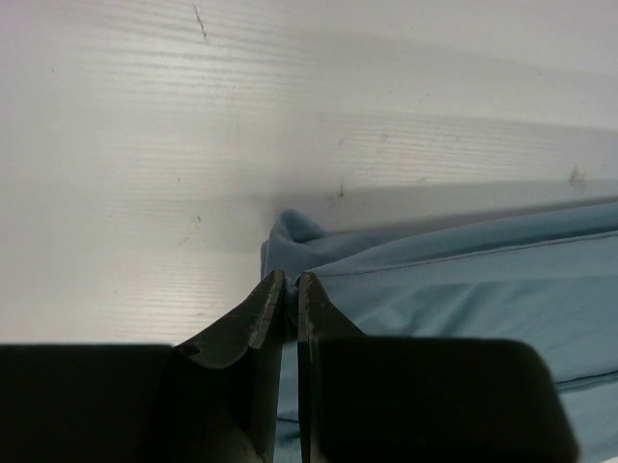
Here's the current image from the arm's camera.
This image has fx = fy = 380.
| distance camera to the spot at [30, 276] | 9 inches |
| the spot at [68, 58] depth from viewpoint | 8 inches |
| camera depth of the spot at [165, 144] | 9 inches |
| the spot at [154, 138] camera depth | 9 inches |
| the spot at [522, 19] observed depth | 10 inches |
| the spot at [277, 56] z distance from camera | 9 inches |
